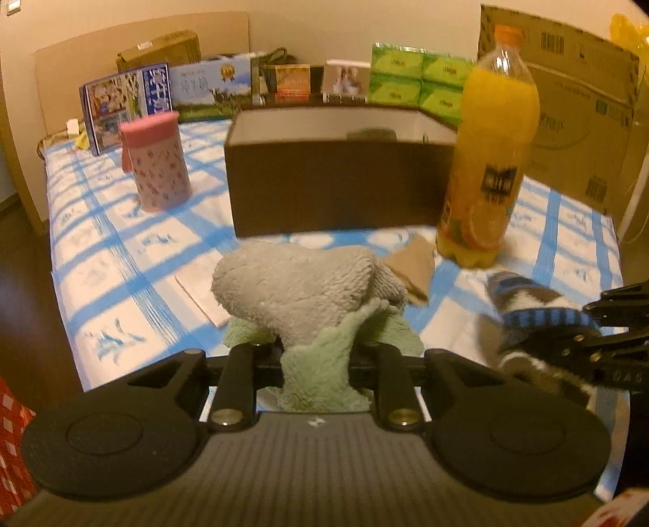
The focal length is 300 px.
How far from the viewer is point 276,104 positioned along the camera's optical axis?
1.570 feet

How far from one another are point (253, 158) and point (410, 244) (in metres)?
0.20

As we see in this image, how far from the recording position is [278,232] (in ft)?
1.18

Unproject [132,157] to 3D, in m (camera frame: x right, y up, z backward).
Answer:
(-0.264, 0.143, -0.359)

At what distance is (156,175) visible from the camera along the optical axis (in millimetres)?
380

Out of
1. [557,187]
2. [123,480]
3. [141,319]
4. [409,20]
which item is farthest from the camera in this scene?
[409,20]

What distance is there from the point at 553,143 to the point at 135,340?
813mm

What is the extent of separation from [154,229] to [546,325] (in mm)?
443

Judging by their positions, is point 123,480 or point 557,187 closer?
point 123,480

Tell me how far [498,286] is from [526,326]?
0.147 ft

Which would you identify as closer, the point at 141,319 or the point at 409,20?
the point at 141,319

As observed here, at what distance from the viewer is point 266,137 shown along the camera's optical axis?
20.16 inches

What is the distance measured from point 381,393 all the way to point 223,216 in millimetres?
367

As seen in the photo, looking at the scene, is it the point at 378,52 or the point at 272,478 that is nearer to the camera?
the point at 272,478

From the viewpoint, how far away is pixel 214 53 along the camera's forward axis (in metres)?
1.46

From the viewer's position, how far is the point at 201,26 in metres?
1.29

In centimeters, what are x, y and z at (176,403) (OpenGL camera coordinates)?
(-3.4, -3.6, -6.2)

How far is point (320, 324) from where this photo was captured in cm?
10.4

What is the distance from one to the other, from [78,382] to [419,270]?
0.36m

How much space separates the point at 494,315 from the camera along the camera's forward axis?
0.27m

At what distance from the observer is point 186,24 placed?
122.0cm

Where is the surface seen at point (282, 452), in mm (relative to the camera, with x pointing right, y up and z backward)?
(-6, -37, -48)

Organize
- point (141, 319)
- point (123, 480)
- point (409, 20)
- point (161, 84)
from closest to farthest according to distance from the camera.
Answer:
point (123, 480) < point (141, 319) < point (161, 84) < point (409, 20)
